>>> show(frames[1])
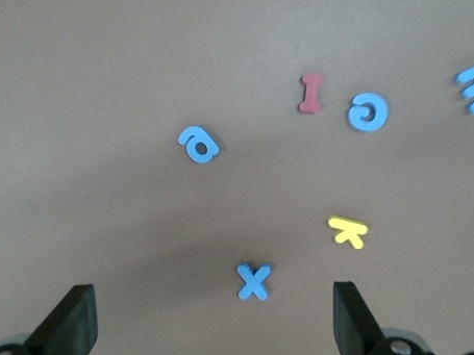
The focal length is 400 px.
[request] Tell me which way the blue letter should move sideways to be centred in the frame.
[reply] left
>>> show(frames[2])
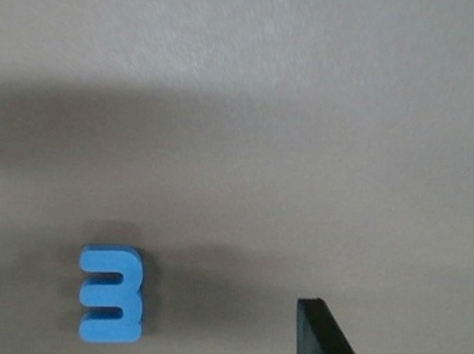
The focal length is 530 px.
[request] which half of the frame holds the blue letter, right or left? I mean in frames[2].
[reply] left
